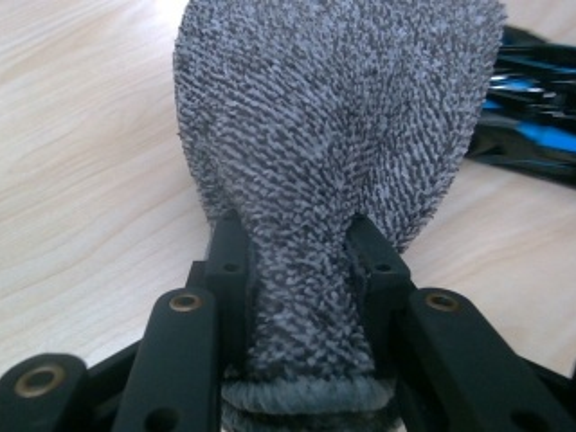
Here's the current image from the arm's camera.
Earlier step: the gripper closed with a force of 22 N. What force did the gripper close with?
The gripper closed with a force of 22 N.

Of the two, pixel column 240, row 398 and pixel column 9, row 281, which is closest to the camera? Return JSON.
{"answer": "pixel column 240, row 398"}

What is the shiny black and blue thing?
It looks like a crinkled plastic packet or wrapper.

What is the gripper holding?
The gripper is holding a grey, fuzzy cloth.

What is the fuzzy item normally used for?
Wiping or cleaning surfaces.

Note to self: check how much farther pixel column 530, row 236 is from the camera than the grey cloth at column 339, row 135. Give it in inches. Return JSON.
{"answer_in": 4.0}

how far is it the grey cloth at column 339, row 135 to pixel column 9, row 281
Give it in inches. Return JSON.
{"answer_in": 6.5}

